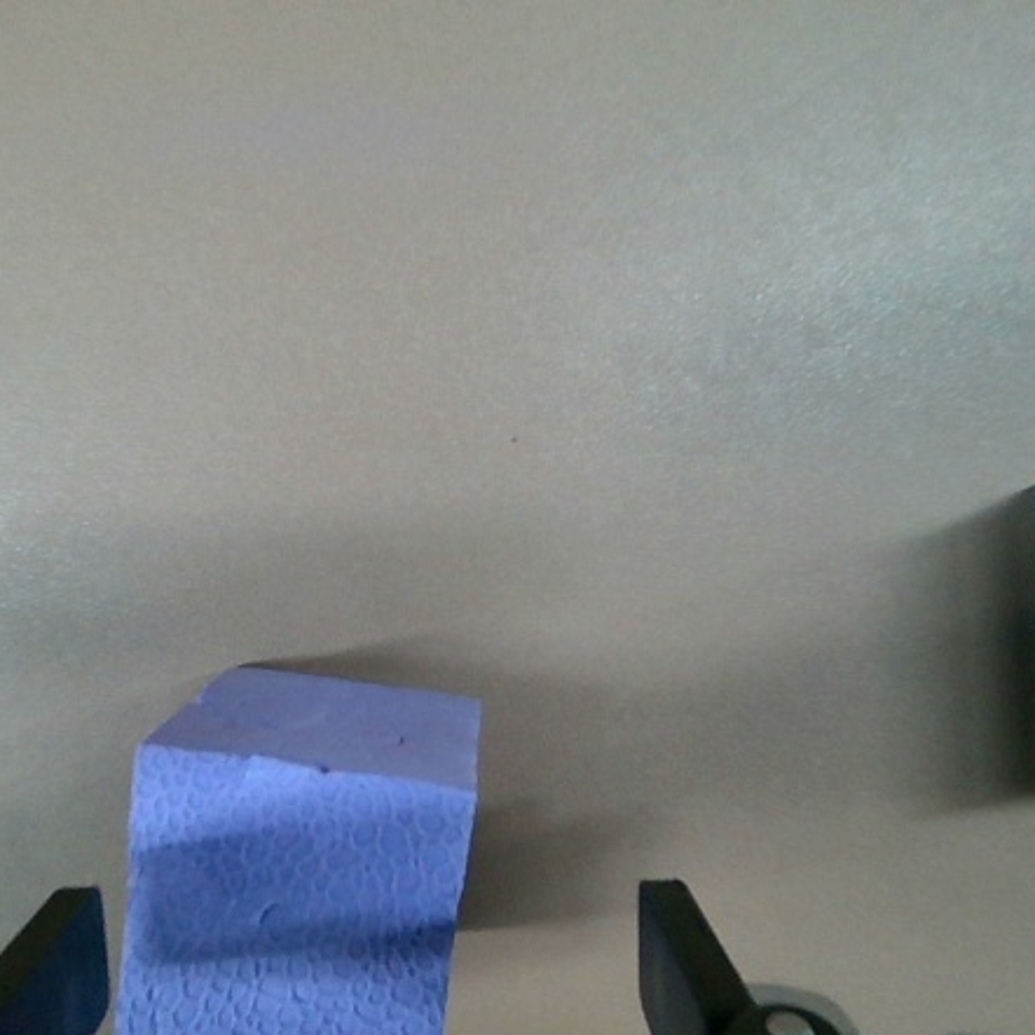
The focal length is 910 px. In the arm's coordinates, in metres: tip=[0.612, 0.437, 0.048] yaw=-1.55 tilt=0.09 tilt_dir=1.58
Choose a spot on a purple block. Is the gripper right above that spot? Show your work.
Purple block: pixel (300, 802)
Where the gripper would land: (374, 895)
Offset right in the picture ≈ -0.010 m
Offset up in the picture ≈ 0.022 m
Picture right, in the arm's axes = (cos(yaw), sin(yaw)) = (cos(-1.55), sin(-1.55)) = (0.021, -1.000)
Picture up, in the arm's axes = (-sin(yaw), cos(yaw)) = (1.000, 0.021)
Move = offset right × picture right + offset up × picture up = -0.010 × (0.021, -1.000) + 0.022 × (1.000, 0.021) = (0.022, 0.010) m
New position = tip + move = (0.612, 0.437) + (0.022, 0.010) = (0.634, 0.447) m
Distance to move = √(0.022² + 0.010²) = 0.024 m
Lined up (within 0.02 m)? 0.024 ≥ 0.02, so no
